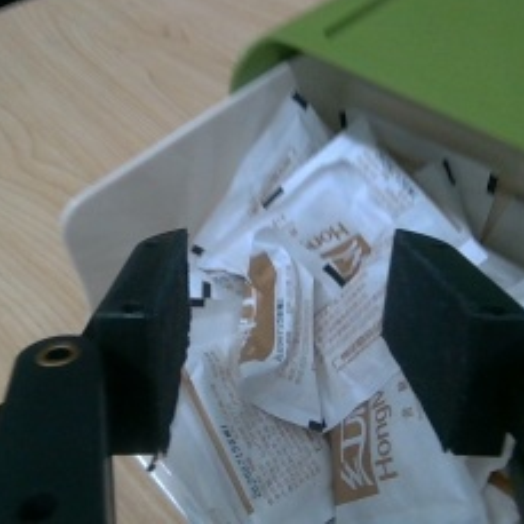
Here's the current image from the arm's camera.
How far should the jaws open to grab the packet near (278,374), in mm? From the image, the width of the packet near (278,374) is estimated at 21 mm.
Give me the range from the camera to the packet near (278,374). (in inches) In this image, the depth of the packet near (278,374) is roughly 5.8 in.
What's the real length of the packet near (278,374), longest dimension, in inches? From one end to the other, the packet near (278,374) is roughly 2.4 in.
